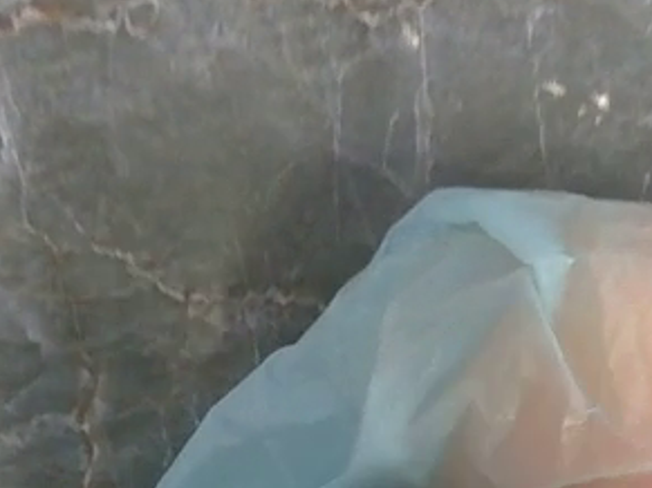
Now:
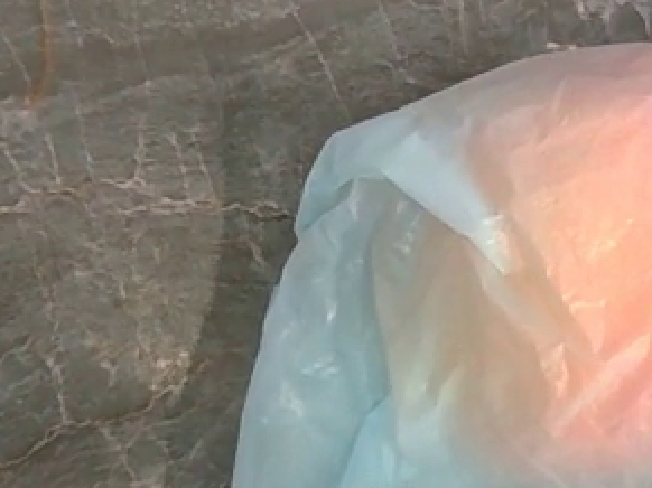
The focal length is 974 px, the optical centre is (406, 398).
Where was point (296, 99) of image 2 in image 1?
out of view
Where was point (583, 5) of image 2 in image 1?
out of view
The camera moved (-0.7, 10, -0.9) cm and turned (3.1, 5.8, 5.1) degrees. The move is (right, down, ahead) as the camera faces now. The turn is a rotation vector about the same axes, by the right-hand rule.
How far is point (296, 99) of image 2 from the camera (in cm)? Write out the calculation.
In image 1: out of view, so can't triangulate
Depth by eye ≈ 18.7 cm
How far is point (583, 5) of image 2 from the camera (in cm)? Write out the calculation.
In image 1: out of view, so can't triangulate
Depth by eye ≈ 21.9 cm
